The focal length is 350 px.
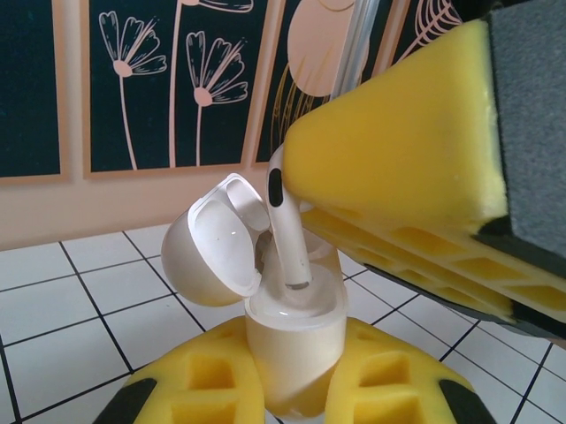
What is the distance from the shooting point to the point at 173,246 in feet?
0.212

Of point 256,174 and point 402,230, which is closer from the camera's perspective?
point 402,230

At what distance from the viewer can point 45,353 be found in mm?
376

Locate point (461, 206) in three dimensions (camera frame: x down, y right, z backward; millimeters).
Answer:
(-1, 25, -49)

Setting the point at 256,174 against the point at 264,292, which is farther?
the point at 256,174

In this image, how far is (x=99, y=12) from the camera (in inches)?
18.88

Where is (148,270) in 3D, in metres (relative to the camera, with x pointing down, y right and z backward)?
(0.088, -0.207, -0.543)

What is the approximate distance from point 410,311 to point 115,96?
59.1 centimetres

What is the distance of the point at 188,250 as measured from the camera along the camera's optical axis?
6.2 cm

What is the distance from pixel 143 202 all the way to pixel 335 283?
2.071ft

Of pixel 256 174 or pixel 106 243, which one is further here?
pixel 256 174

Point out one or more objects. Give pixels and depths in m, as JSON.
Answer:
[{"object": "white charging case", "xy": [296, 339], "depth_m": 0.063}]

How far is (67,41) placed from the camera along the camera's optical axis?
46.9cm

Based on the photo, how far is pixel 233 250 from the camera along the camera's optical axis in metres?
0.073

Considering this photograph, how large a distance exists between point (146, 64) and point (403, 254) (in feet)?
1.921

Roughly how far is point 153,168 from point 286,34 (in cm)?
38.0

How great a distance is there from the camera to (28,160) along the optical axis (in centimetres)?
49.6

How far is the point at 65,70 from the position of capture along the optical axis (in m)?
0.481
